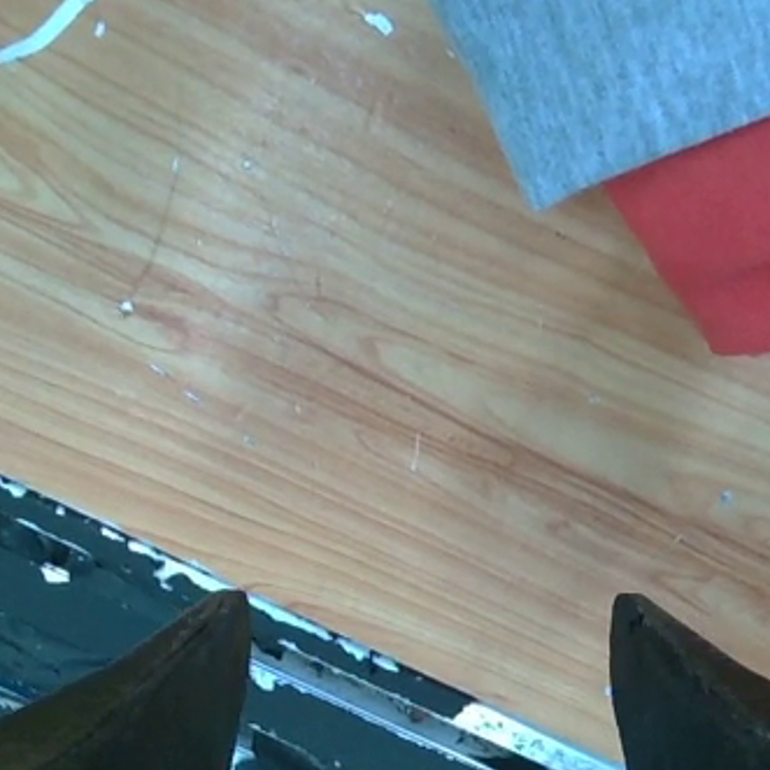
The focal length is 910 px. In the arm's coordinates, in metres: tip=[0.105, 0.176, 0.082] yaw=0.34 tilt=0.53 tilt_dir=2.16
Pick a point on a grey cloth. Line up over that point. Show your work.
Grey cloth: at (615, 56)
Where the gripper would land: (452, 472)
Gap right in the image ~ 0.031 m
Gap up in the image ~ 0.088 m
Image right, in the arm's axes = (cos(yaw), sin(yaw)) = (cos(0.34), sin(0.34)) = (0.943, 0.333)
Image up, in the arm's axes = (-sin(yaw), cos(yaw)) = (-0.333, 0.943)
Move = gap right * image right + gap up * image up = 0.031 * (0.943, 0.333) + 0.088 * (-0.333, 0.943) = (0.000, 0.093) m
Target = tip + move = (0.105, 0.176) + (0.000, 0.093) = (0.105, 0.269) m
Distance to move = sqrt(0.000**2 + 0.093**2) = 0.093 m
Lined up before moving (within 0.02 m)? 0.093 >= 0.02, so no
